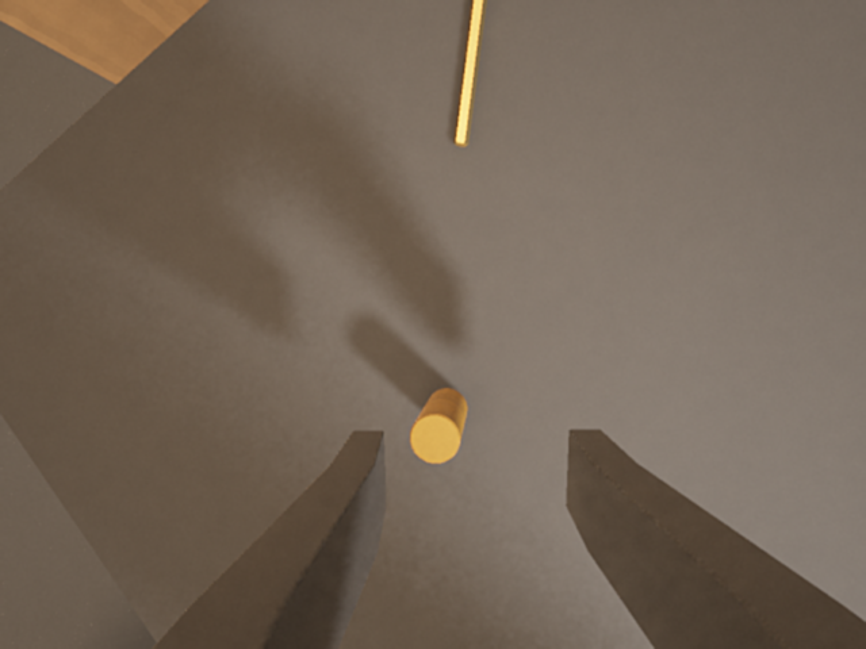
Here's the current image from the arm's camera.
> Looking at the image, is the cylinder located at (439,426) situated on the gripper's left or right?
left
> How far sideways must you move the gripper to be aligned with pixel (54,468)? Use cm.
left 18.8 cm
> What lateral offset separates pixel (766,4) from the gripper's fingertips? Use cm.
right 10.6 cm
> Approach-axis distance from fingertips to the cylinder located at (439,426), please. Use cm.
roughly 1.9 cm
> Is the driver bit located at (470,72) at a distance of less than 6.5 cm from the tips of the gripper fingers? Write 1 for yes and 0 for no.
0
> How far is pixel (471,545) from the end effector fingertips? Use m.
roughly 0.081 m
